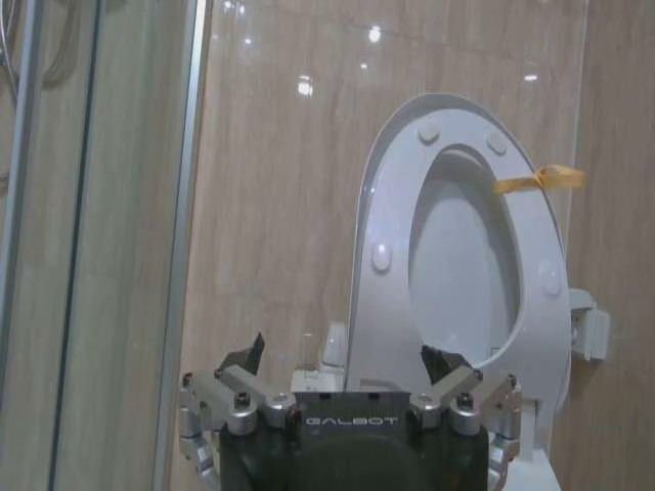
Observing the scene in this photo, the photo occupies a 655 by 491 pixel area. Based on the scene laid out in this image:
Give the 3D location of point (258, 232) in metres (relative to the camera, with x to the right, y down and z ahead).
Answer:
(-0.177, -0.030, 0.843)

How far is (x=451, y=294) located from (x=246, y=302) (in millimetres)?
483

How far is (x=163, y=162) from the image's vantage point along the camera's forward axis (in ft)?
2.46

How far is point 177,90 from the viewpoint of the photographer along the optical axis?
775 mm

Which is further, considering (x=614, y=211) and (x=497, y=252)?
(x=614, y=211)

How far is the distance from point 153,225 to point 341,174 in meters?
0.46

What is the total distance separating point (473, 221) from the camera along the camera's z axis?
645 millimetres

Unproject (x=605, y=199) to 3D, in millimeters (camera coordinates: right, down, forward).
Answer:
(720, -93, 839)

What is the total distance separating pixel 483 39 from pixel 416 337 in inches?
29.15

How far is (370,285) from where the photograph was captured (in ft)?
1.78

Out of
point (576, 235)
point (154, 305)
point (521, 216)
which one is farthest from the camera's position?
point (576, 235)

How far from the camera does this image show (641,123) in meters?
0.77

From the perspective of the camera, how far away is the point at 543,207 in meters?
0.60

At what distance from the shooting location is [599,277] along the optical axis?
0.82m

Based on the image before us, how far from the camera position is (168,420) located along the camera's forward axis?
0.78 meters

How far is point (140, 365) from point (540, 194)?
2.894ft

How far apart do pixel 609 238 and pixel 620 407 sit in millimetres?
302

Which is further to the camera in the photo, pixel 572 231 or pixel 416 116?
pixel 572 231

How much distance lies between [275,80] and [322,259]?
0.39 metres

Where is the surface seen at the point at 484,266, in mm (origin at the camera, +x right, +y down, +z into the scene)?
(303, 27, 633)

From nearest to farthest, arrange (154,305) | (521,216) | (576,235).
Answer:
(521,216) < (154,305) < (576,235)

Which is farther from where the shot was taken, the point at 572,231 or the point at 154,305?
the point at 572,231

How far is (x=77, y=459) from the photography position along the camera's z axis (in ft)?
2.06
